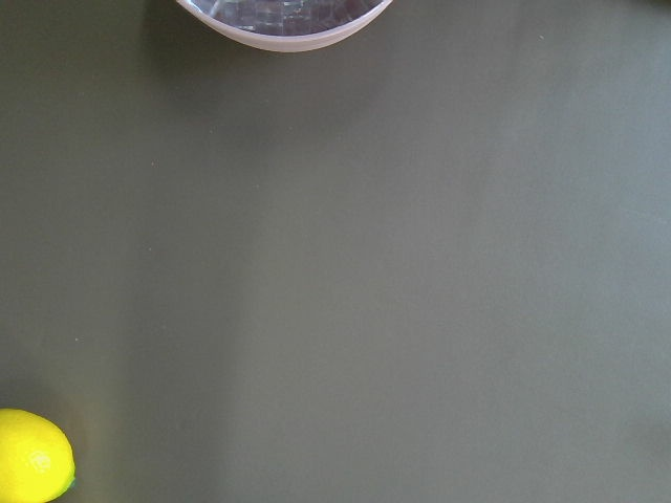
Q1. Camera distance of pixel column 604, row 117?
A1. 16.3 inches.

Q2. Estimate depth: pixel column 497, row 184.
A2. 16.2 inches.

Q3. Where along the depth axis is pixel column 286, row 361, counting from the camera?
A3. 16.1 inches.

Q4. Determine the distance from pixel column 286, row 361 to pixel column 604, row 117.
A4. 13.4 inches.

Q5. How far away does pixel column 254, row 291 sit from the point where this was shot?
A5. 15.9 inches.

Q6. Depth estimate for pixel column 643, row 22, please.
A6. 16.2 inches.

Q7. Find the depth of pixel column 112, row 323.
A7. 15.7 inches.

